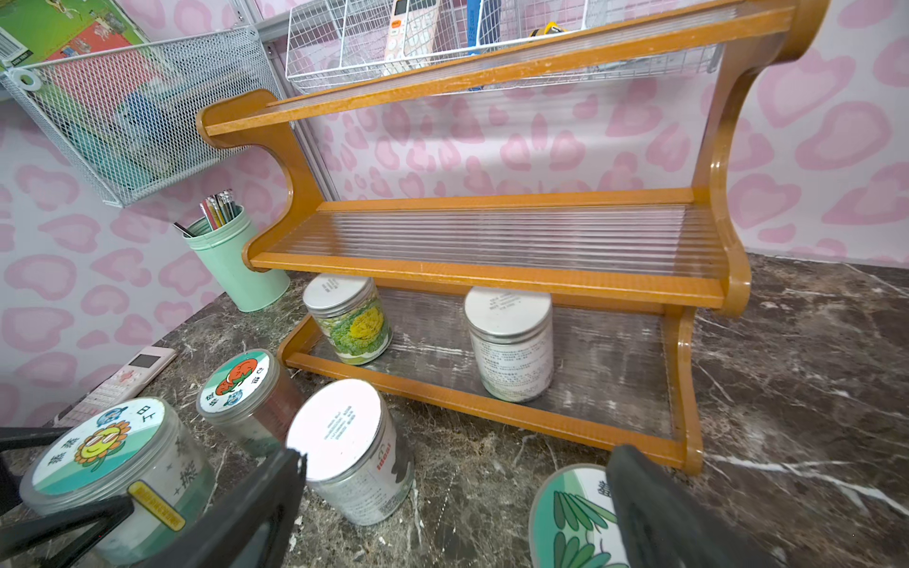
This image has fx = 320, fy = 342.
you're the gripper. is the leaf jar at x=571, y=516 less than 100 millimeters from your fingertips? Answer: No.
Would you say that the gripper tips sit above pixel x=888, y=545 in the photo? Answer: Yes.
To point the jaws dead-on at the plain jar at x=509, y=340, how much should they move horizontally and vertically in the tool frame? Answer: Right: 0.051 meters, down: 0.081 meters.
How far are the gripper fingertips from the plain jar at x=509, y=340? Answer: 0.199 meters.
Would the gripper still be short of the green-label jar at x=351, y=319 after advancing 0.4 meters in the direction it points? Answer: No.
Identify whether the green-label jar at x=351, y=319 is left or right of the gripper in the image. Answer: Left.
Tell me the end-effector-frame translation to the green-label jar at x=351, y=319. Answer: Left: 0.123 meters, down: 0.119 meters, forward: 0.264 meters.
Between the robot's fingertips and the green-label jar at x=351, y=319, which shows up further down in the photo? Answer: The robot's fingertips.
